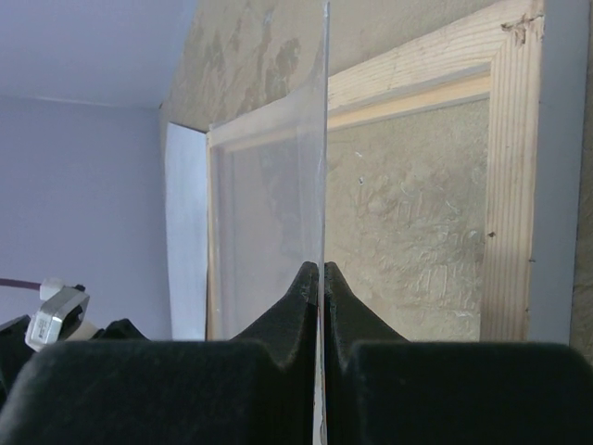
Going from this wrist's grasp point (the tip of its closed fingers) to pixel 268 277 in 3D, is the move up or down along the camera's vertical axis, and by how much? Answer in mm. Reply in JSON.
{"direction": "down", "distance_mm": 25}

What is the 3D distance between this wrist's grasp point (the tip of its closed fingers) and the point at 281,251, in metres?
0.142

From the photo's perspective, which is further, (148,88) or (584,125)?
(148,88)

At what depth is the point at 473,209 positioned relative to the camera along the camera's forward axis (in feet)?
0.455

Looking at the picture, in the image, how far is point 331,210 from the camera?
228 millimetres

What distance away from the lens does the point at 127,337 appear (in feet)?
1.373

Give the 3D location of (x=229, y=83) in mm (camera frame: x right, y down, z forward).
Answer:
(-63, -131, 388)

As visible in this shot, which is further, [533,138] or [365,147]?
[365,147]

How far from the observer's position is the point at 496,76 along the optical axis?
10.7cm

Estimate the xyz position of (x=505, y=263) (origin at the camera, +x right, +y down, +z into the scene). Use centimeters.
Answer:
(5.8, 1.1, 10.7)

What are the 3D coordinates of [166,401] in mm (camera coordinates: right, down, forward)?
(-10, 14, 32)

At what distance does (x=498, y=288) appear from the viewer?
10.9 centimetres

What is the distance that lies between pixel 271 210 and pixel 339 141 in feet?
0.337

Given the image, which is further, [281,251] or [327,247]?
[281,251]

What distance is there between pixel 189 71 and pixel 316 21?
34.9 centimetres

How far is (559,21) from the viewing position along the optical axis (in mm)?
97

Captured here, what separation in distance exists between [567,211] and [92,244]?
2.674 feet

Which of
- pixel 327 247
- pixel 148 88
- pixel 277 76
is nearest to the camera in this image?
pixel 327 247

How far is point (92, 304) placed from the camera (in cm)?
76.3

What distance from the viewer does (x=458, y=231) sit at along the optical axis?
14.6 cm

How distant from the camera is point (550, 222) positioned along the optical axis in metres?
0.102

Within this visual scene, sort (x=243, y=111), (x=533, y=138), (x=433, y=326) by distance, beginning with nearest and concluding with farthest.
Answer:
(x=533, y=138)
(x=433, y=326)
(x=243, y=111)

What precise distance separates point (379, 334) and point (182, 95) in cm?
57.4

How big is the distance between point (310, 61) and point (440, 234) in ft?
0.465

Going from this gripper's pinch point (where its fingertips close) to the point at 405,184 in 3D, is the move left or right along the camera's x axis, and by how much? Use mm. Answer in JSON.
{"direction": "right", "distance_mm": 38}

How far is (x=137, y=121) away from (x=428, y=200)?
0.806 meters

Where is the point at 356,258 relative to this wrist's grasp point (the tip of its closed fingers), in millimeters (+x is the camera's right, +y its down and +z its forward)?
(22, 1, 59)
